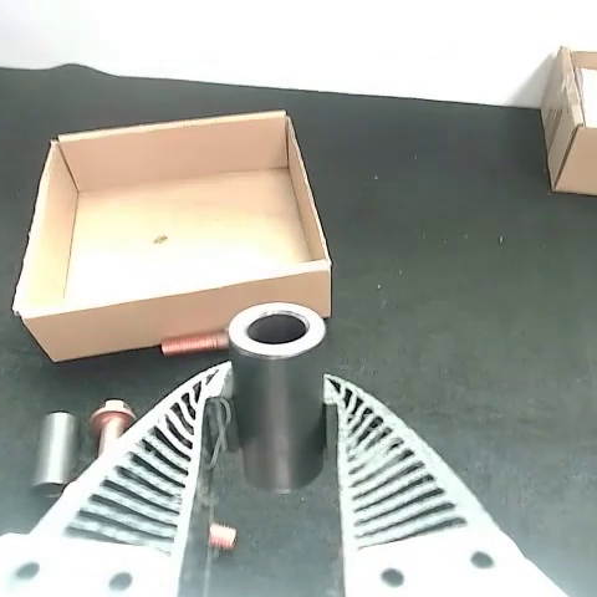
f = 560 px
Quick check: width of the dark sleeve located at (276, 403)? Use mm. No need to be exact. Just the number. 19
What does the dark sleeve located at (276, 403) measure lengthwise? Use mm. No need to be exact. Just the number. 41
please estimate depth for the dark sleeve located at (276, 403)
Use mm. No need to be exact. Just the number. 110
